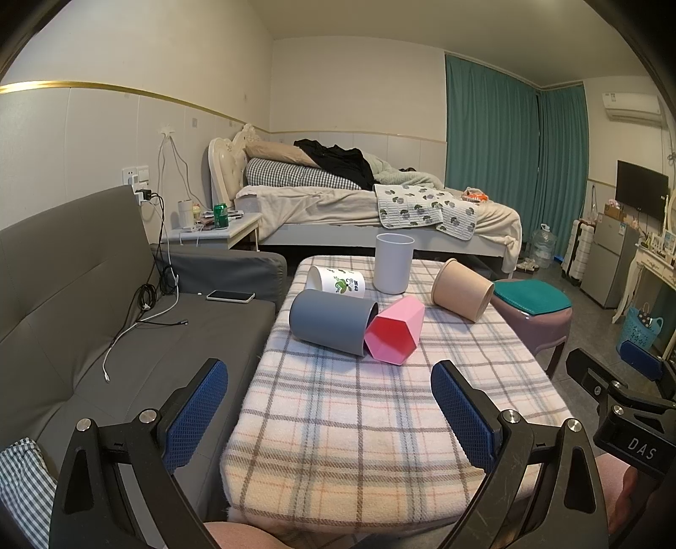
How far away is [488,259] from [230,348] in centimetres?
202.7

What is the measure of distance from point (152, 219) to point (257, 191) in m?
0.732

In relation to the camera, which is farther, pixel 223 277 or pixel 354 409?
pixel 223 277

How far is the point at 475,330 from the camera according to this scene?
36.9 cm

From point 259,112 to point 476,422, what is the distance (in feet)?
9.591

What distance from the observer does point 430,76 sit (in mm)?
2166

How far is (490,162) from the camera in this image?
2586 millimetres

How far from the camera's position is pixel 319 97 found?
2406mm

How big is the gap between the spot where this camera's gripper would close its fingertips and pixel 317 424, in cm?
13.7

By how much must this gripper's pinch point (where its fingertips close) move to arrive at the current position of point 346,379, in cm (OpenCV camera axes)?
(2.1, 6.8, 15.6)

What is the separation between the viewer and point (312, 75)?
7.458 feet

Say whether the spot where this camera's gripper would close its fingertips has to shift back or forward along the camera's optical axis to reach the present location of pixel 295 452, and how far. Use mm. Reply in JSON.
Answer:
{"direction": "forward", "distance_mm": 67}

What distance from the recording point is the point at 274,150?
1677 mm

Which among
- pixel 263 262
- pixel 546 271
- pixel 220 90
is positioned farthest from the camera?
pixel 546 271

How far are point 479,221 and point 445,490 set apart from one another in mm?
1683

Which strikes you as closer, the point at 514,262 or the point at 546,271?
the point at 514,262

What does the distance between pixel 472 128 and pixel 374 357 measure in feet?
11.284

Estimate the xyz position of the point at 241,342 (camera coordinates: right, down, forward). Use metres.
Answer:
(-0.230, 0.141, 0.649)

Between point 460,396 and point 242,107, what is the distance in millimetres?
2462

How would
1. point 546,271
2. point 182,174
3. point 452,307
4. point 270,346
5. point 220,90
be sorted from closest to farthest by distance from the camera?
1. point 270,346
2. point 452,307
3. point 182,174
4. point 220,90
5. point 546,271

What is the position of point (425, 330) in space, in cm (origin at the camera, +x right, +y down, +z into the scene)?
(14.8, 6.2, 37.4)

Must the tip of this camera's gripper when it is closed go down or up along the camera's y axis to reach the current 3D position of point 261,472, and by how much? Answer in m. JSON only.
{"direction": "down", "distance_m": 0.121}

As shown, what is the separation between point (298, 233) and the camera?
1560 mm

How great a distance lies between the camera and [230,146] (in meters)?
1.521

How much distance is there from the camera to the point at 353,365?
0.307 metres

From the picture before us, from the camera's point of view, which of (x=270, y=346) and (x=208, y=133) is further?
(x=208, y=133)

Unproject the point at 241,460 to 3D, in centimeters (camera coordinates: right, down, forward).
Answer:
(-7.6, 15.1, 18.4)
